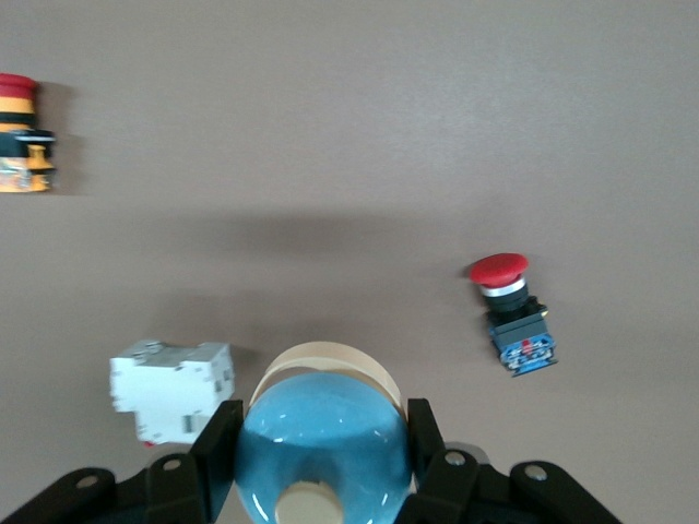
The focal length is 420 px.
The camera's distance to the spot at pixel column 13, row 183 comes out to 28.6 centimeters.
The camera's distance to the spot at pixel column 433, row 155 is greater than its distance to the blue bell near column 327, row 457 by 16.7 centimeters.
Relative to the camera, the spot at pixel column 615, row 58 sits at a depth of 26.6 centimeters.
